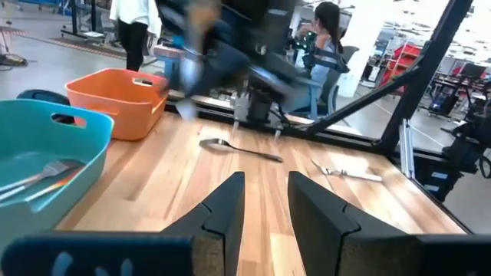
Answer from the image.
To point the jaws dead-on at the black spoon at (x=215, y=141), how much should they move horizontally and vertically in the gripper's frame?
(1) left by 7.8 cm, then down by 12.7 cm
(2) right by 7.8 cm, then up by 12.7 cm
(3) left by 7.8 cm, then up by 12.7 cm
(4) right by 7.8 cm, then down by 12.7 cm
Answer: (1)
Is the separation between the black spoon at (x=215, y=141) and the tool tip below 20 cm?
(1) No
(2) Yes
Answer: (1)
